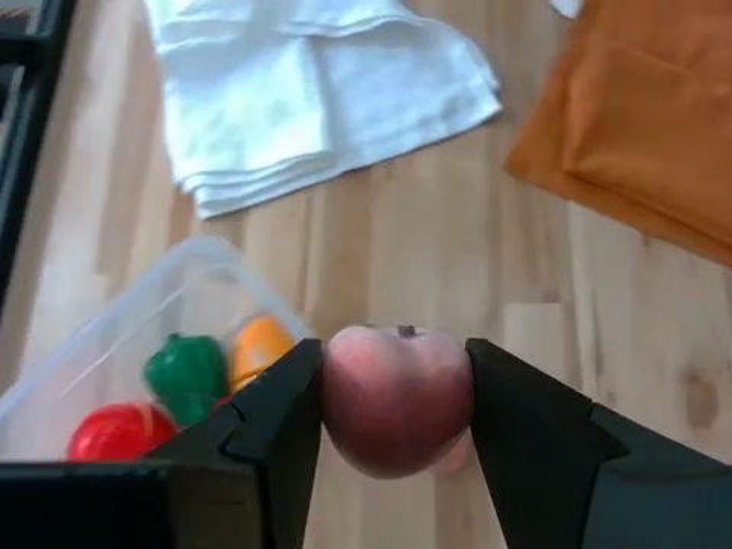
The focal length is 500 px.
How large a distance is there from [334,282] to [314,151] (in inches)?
3.76

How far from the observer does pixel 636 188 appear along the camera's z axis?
1.040ft

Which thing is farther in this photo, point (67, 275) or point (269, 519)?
point (67, 275)

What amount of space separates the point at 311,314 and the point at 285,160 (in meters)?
0.113

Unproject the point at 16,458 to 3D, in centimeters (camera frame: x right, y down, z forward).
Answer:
(-23.8, 12.5, 32.7)

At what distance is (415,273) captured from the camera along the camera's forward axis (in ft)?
1.083

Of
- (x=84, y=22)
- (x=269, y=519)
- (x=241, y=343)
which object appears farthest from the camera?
(x=84, y=22)

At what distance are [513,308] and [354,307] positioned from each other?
102 mm

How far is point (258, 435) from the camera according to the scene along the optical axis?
63 millimetres

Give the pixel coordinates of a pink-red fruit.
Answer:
[395, 400]

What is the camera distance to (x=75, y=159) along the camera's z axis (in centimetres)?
39.2

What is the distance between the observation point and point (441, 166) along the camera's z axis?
1.150 feet

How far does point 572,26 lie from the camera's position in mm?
364

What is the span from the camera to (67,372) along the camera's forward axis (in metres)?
0.339

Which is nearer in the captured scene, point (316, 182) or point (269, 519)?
point (269, 519)

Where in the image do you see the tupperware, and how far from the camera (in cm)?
(96, 359), 33.9 cm

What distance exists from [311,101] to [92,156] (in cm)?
18.4

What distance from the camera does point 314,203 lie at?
353 millimetres

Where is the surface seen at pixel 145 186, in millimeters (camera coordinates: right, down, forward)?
(-169, -67, 376)
